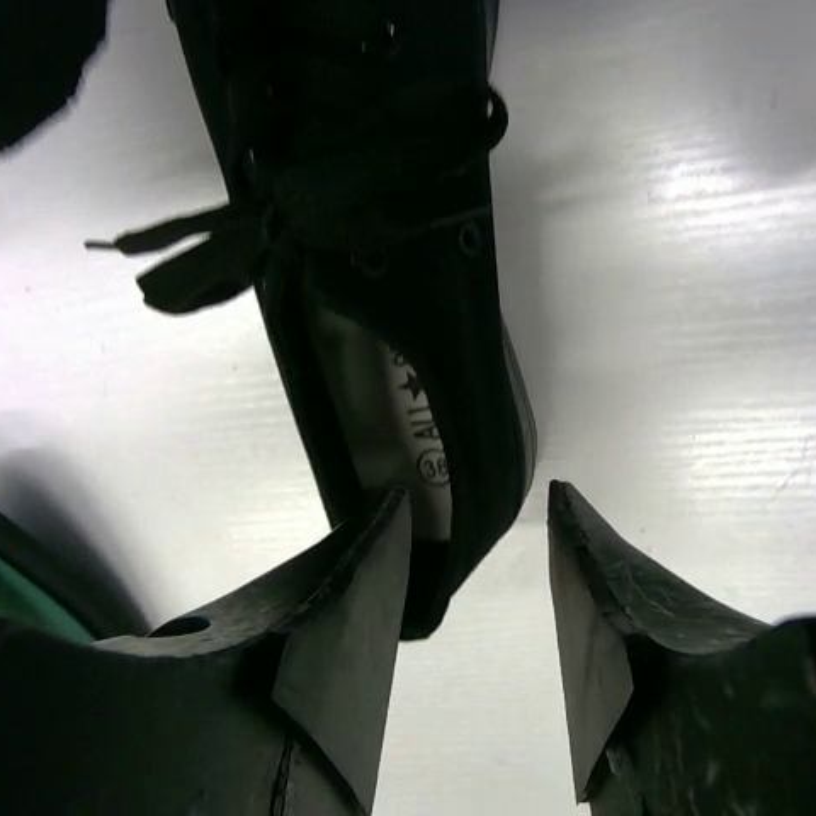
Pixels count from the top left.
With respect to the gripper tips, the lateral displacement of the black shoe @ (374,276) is 2.4 cm to the left.
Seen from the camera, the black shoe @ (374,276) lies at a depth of 15.5 cm.
